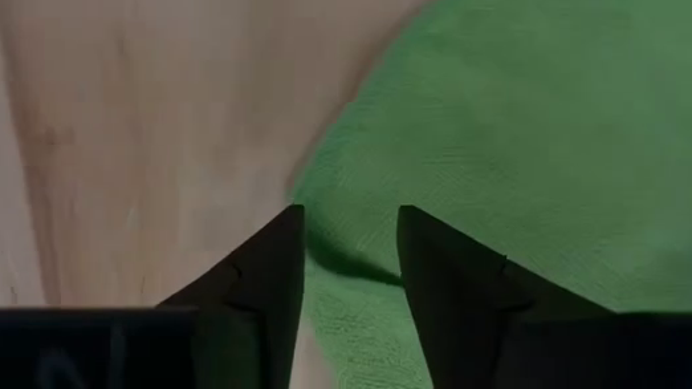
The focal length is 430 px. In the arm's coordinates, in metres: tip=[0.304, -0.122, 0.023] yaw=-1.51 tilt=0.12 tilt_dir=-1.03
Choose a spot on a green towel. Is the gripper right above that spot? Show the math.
Green towel: at (541, 121)
Spot straight below the gripper: (341, 186)
Offset right in the image ≈ 0.064 m
Offset up in the image ≈ 0.020 m
Image right, in the arm's axes = (cos(yaw), sin(yaw)) = (cos(-1.51), sin(-1.51)) = (0.061, -0.998)
Image up, in the arm's axes = (-sin(yaw), cos(yaw)) = (0.998, 0.061)
Move = offset right × image right + offset up × image up = 0.064 × (0.061, -0.998) + 0.020 × (0.998, 0.061) = (0.024, -0.063) m
New position = tip + move = (0.304, -0.122) + (0.024, -0.063) = (0.328, -0.185) m
Distance to move = √(0.024² + (-0.063)²) = 0.067 m
Lined up (within 0.02 m)? 0.067 ≥ 0.02, so no
